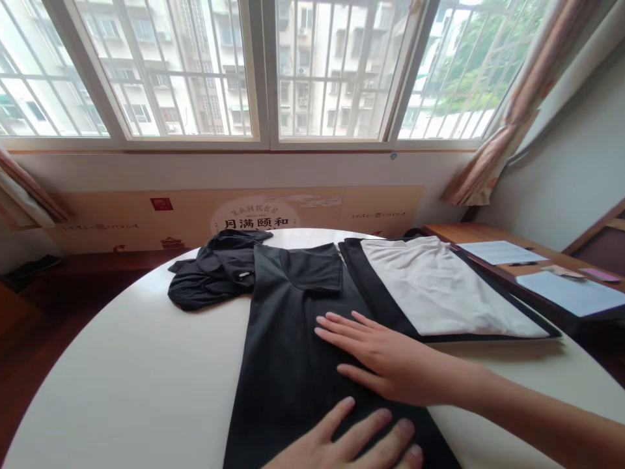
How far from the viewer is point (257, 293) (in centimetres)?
39.4

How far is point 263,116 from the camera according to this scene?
1.05 m

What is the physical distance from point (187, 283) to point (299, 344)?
27.4cm

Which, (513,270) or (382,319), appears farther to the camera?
(513,270)

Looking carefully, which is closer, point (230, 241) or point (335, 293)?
point (335, 293)

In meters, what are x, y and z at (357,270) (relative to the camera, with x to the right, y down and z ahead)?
(0.099, 0.108, 0.487)

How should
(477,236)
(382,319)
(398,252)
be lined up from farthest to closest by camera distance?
(477,236), (398,252), (382,319)

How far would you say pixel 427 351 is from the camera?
0.26 metres

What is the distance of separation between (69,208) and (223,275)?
130.7 centimetres

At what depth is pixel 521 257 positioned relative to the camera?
1118mm

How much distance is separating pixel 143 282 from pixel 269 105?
46.49 inches

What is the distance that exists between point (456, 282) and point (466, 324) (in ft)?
0.43

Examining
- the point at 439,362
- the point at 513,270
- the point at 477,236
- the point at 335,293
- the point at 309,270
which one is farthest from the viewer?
the point at 477,236

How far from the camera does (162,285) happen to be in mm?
415

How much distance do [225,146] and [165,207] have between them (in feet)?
1.95

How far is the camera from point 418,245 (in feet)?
1.82

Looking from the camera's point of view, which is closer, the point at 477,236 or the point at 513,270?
the point at 513,270

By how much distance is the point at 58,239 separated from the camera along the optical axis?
3.664 feet

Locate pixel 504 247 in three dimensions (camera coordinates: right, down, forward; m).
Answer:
(0.998, 0.090, 1.212)

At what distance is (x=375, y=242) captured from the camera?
1.872 ft

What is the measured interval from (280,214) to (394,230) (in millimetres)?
932

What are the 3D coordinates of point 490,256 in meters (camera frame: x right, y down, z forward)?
(0.859, 0.144, 1.119)

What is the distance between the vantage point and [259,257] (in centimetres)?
50.0
